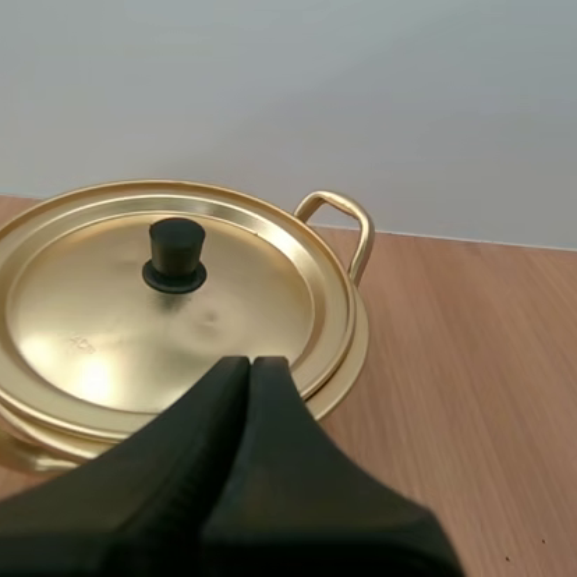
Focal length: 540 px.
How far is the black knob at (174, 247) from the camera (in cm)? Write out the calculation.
True span ≈ 3.1 cm
Edge pixels: (174, 218), (174, 293)
Span in pixels = 293 - 218 = 75 px
Depth = focal length * true span / span in pixels = 540 * 3.1 / 75 = 22.3 cm
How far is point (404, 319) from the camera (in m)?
0.359
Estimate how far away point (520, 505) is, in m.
0.253
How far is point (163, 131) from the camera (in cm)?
39.8
